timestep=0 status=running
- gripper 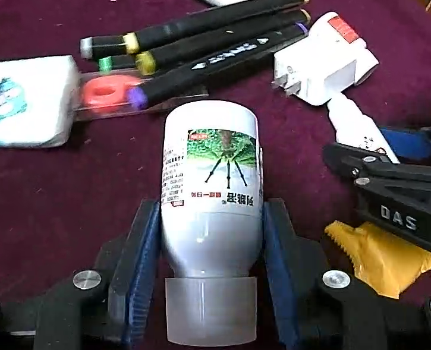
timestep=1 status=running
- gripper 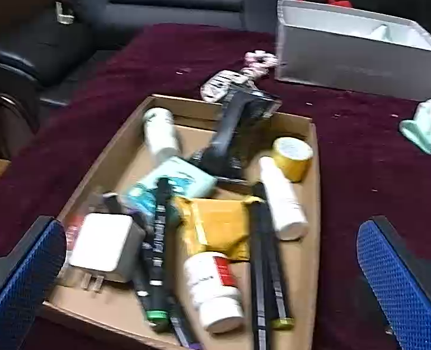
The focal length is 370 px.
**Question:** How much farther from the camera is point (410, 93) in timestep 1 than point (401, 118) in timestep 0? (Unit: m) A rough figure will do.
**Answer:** 0.27

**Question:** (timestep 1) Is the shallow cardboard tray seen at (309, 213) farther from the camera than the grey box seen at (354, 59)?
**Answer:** No

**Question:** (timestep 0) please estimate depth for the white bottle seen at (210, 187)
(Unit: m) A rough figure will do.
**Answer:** 0.11

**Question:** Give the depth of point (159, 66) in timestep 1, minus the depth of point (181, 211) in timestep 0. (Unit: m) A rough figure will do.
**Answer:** 0.46

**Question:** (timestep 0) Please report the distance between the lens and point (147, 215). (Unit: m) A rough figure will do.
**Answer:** 0.11

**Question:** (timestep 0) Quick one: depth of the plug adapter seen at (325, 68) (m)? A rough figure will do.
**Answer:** 0.23

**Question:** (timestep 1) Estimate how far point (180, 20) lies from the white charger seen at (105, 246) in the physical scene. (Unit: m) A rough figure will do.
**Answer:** 1.34

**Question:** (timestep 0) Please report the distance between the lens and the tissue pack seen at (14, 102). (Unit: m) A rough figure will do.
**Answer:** 0.18

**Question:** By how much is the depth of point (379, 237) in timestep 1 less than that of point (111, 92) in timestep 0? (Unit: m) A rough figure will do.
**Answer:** 0.11

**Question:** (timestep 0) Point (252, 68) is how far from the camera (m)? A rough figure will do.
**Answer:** 0.26

